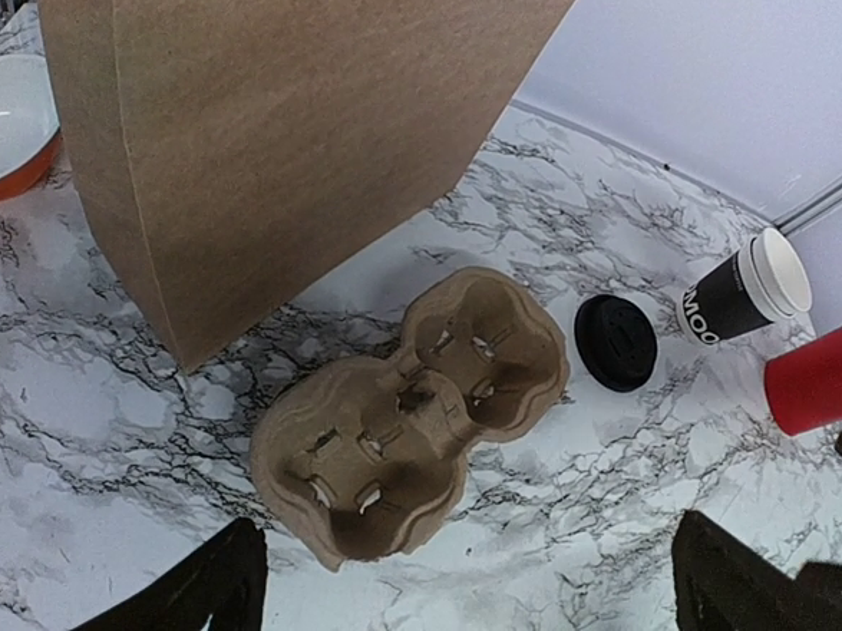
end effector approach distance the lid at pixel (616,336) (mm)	279
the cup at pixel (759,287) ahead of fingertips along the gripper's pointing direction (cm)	28.7
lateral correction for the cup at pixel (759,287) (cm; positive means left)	-26.4
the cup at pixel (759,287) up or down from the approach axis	down
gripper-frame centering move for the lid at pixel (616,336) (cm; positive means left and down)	[-12.6, 10.6]
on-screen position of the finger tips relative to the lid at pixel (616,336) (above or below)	below
